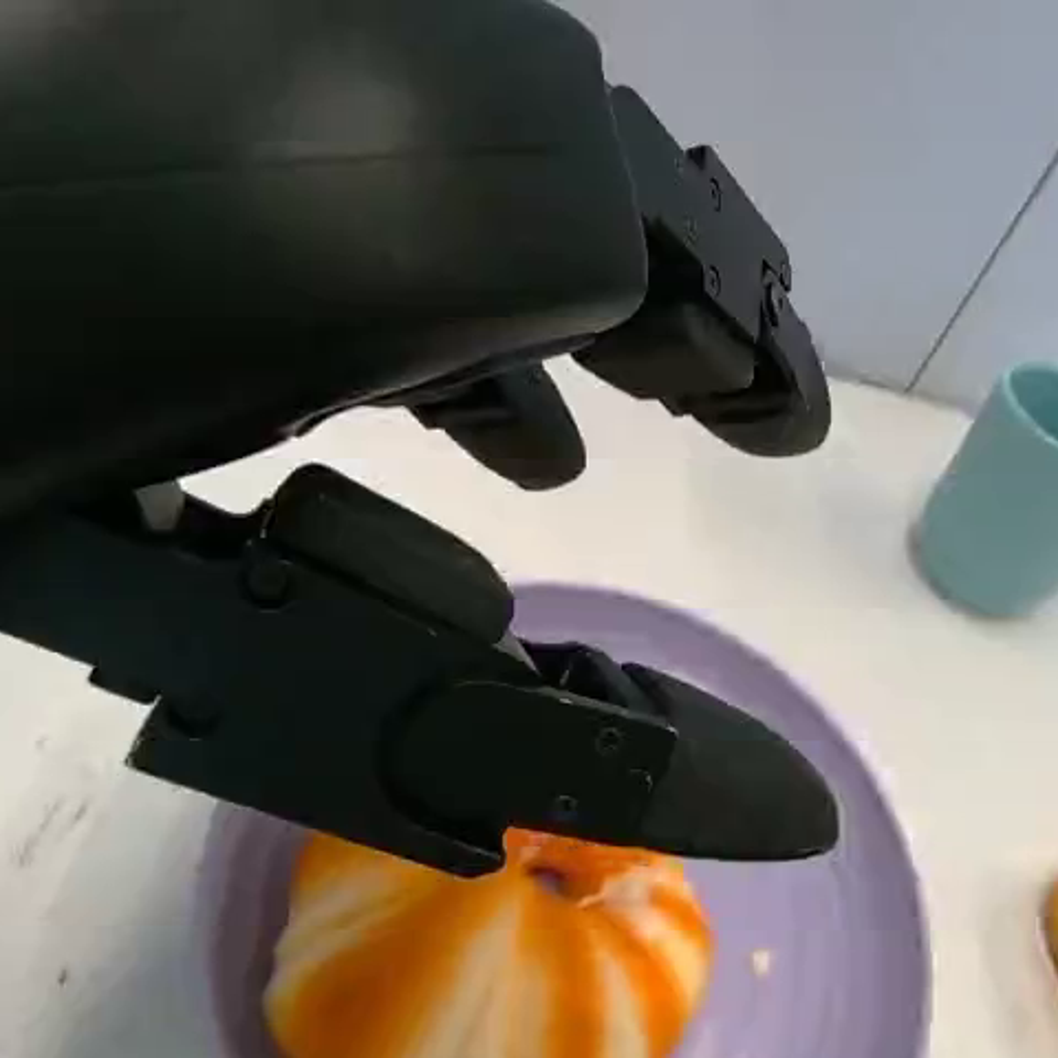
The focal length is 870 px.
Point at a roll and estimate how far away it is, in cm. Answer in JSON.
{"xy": [497, 955], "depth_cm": 19.4}
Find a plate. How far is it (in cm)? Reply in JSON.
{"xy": [814, 970], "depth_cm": 25.7}
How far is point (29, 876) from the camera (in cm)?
22.3
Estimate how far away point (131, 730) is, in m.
0.26
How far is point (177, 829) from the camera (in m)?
0.24
